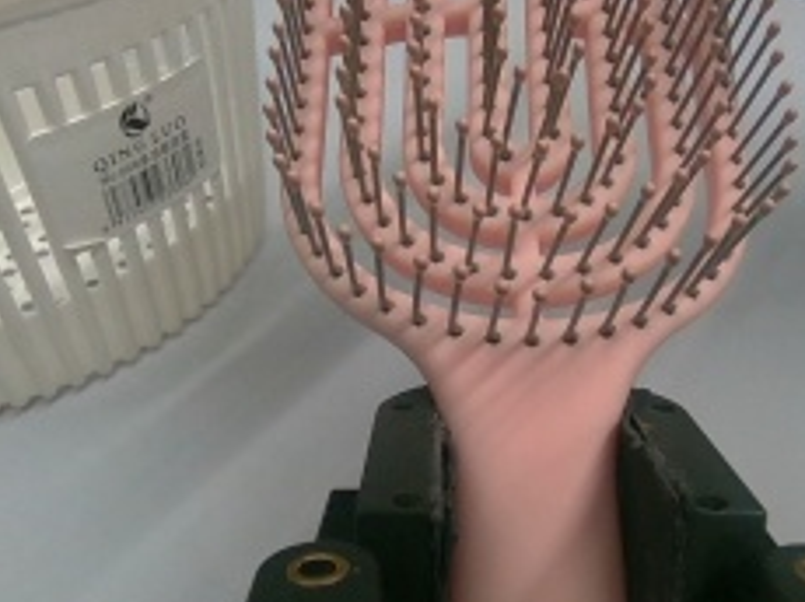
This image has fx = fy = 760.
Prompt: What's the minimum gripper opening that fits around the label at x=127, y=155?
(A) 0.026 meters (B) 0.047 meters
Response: A

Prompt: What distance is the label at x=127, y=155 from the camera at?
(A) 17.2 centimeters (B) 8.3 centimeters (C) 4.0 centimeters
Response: A

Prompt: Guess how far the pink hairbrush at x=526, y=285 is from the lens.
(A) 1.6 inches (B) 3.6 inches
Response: B

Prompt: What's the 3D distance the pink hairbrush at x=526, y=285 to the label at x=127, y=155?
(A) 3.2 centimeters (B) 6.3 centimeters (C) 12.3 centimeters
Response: C

